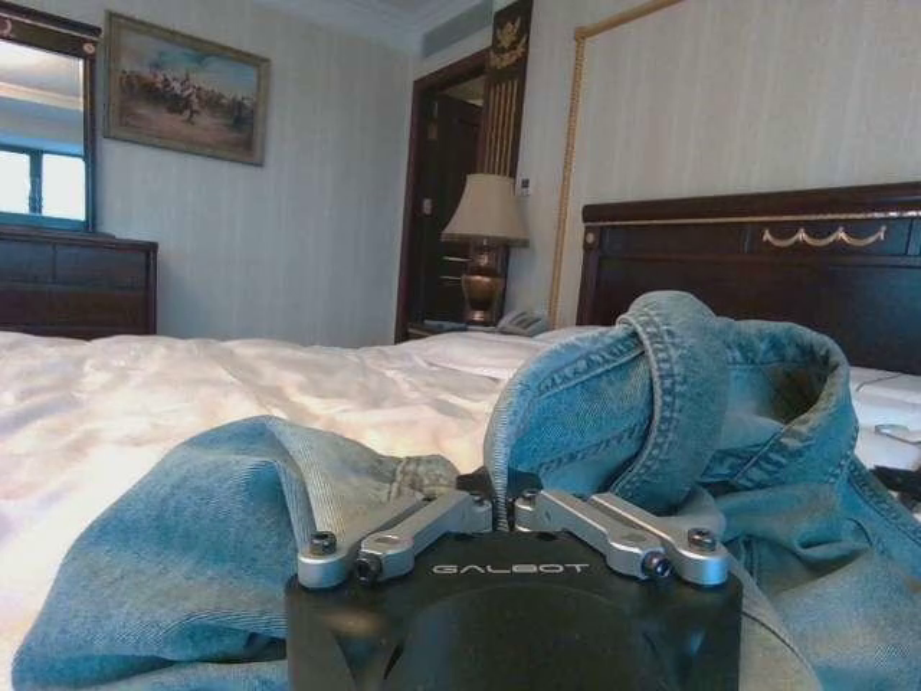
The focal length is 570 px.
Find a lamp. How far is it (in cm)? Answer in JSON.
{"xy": [487, 219], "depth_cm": 263.8}
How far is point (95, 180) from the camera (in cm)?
288.8
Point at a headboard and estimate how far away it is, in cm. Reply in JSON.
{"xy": [826, 259], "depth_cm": 171.6}
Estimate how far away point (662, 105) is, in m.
2.232
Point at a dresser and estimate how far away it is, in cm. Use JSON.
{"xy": [68, 284], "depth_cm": 251.4}
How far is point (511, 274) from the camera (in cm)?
299.3
